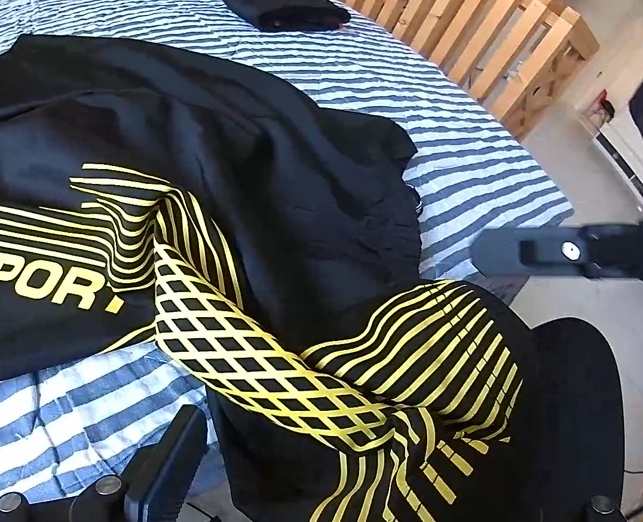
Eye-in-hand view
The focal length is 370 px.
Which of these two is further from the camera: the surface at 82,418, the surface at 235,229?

the surface at 235,229

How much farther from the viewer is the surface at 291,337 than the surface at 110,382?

~0.041 m

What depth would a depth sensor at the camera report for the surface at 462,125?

~0.521 m

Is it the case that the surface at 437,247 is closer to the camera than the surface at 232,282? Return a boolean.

false

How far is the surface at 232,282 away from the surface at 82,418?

~0.117 m

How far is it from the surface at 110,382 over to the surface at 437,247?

~0.275 m

